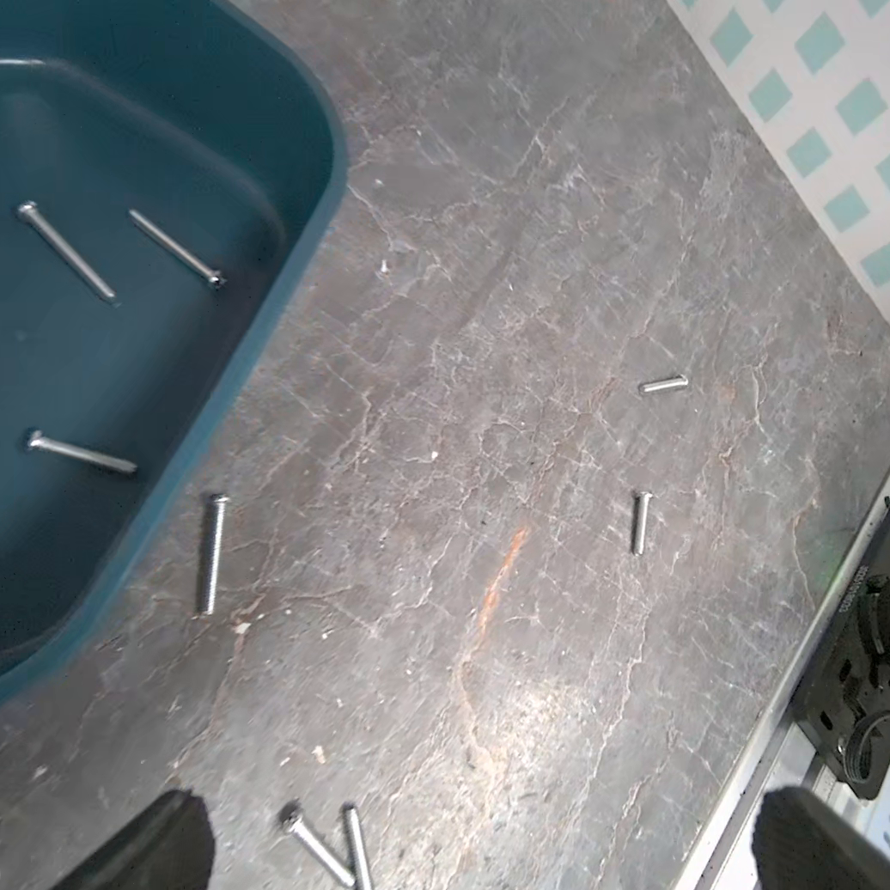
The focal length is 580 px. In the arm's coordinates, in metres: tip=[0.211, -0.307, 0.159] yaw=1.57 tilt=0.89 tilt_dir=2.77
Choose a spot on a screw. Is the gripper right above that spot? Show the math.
Screw: at (29, 212)
Spot straight below the gripper: (316, 764)
Offset right in the image: about -0.128 m
Offset up in the image: about 0.186 m
Image right, in the arm's axes = (cos(yaw), sin(yaw)) = (cos(1.57), sin(1.57)) = (0.001, 1.000)
Image up, in the arm's axes = (-sin(yaw), cos(yaw)) = (-1.000, 0.001)
Move = offset right * image right + offset up * image up = -0.128 * (0.001, 1.000) + 0.186 * (-1.000, 0.001) = (-0.186, -0.128) m
Target = tip + move = (0.211, -0.307) + (-0.186, -0.128) = (0.025, -0.435) m
Distance to move = sqrt((-0.186)^2 + (-0.128)^2) = 0.226 m
Lined up (within 0.02 m)? 0.226 >= 0.02, so no
